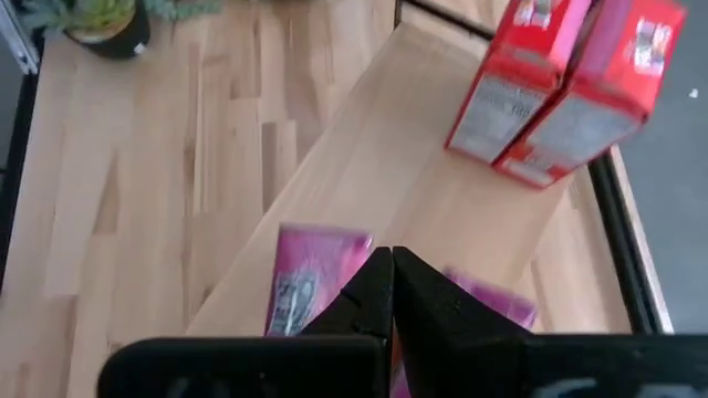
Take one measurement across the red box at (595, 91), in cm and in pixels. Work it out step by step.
Real size ≈ 4.4 cm
Edge pixels: (569, 75), (644, 123)
Size in pixels = sqrt((644 - 569)^2 + (123 - 75)^2) = 89 px
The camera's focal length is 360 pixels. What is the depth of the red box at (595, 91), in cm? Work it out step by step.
Depth = focal length * real size / size in pixels = 360 * 4.4 / 89 = 17.8 cm
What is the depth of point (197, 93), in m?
0.49
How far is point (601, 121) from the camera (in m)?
0.19
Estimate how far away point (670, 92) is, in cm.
141.9
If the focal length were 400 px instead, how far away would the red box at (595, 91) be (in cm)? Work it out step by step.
Depth = focal length * real size / size in pixels = 400 * 4.4 / 89 = 19.8 cm
